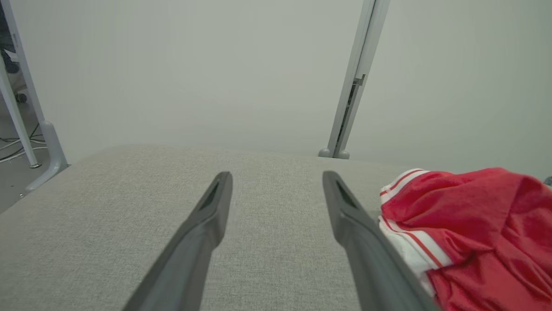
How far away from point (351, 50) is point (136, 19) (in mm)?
605

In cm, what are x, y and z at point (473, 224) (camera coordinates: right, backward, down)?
(16.8, -18.2, 5.9)

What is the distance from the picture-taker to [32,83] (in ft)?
2.260

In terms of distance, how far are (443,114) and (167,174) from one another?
2.813 feet

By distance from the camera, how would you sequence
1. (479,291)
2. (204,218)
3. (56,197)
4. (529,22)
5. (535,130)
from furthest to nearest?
(535,130) > (529,22) > (56,197) > (479,291) > (204,218)

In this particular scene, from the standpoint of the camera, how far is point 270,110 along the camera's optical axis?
745 mm

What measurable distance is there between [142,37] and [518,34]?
1.109 meters

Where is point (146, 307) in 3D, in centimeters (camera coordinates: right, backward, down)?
(-3.0, -5.1, 3.5)

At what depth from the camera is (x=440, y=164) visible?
0.843 metres

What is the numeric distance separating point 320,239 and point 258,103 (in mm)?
559

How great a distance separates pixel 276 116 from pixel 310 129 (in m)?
0.125

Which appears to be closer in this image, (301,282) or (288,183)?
(301,282)

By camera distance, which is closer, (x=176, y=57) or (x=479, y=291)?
(x=479, y=291)

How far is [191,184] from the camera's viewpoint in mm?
327

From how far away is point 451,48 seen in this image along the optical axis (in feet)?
2.160

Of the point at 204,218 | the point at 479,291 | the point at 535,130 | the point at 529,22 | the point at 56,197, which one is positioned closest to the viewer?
the point at 204,218

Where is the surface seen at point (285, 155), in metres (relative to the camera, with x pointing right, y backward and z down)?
(0.019, -0.457, 0.001)

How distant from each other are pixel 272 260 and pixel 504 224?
0.208 meters

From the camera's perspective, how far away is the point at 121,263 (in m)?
0.210

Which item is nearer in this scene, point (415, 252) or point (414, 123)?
point (415, 252)

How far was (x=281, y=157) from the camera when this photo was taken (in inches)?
17.48

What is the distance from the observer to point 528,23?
0.622m

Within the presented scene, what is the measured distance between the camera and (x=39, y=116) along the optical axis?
0.732 m
